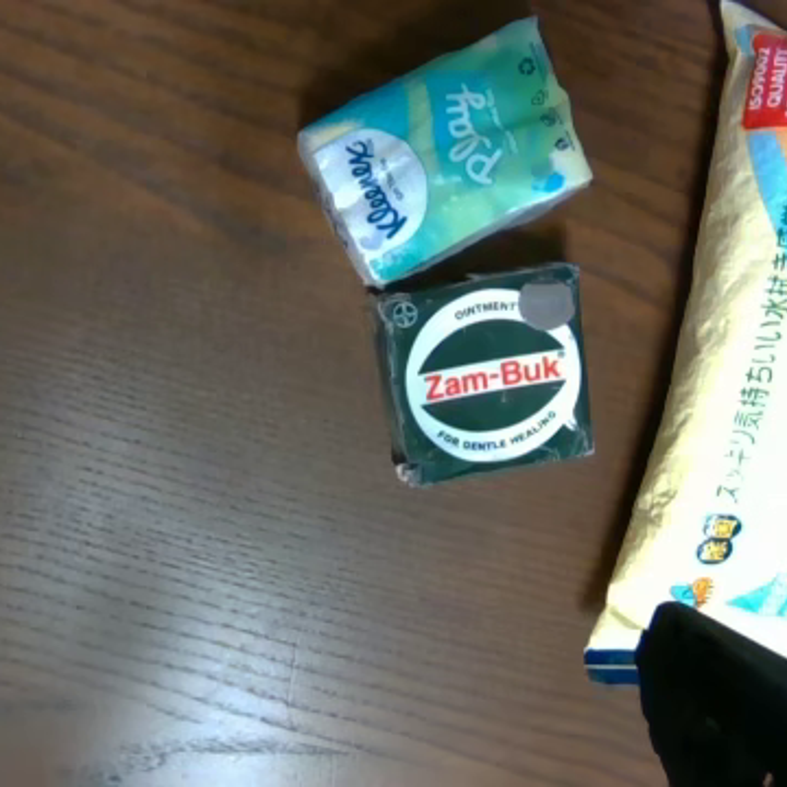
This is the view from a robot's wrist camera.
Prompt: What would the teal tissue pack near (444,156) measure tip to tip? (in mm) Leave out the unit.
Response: 76

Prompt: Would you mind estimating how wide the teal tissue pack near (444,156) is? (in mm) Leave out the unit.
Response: 51

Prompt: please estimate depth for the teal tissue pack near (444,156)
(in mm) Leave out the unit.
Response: 203

